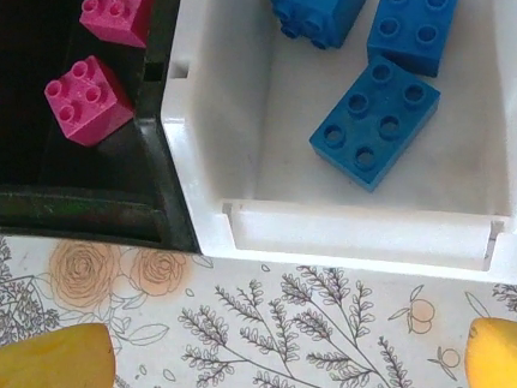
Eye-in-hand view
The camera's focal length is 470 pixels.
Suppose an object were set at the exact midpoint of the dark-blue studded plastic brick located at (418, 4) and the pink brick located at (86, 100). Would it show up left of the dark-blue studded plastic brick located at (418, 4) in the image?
yes

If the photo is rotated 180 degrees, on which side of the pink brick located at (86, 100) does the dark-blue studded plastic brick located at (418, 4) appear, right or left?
left

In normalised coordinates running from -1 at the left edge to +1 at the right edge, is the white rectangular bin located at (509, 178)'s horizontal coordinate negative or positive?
positive

